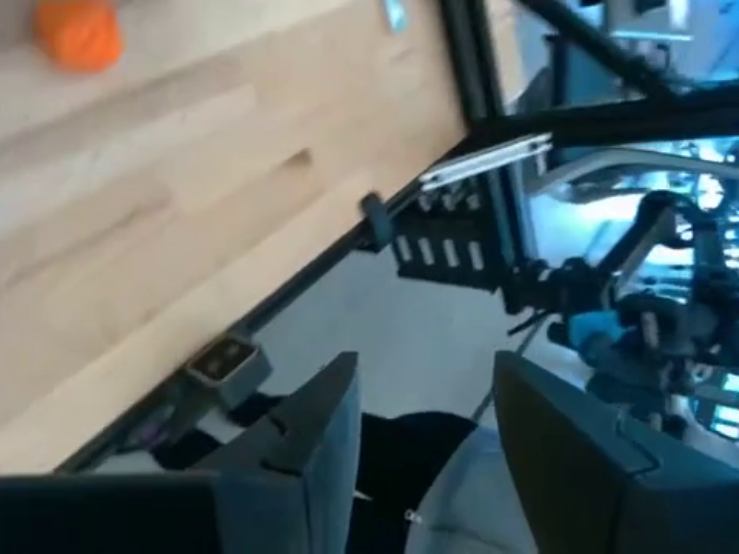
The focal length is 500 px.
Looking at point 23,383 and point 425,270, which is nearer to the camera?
point 23,383

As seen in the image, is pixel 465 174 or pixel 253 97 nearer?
pixel 253 97

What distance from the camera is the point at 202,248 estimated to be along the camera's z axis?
0.377 metres

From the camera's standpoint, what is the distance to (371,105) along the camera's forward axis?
0.501m

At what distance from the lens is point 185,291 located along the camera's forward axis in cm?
37.0

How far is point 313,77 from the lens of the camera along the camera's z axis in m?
0.440

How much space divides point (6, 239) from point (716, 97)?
56.3cm

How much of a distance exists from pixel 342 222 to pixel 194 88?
182mm

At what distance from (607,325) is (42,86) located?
585 mm

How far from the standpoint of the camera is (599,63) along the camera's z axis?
1.606 feet

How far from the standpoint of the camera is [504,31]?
651mm

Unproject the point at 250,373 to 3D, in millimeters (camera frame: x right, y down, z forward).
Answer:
(-86, 69, 358)

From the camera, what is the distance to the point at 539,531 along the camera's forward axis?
82mm

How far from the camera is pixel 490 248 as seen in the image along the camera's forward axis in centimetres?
70.7

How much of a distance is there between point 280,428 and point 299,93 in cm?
40.5

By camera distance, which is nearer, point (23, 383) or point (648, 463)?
point (648, 463)

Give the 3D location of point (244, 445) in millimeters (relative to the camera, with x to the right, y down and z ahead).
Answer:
(-17, 22, 66)

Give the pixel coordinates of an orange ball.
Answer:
(77,36)
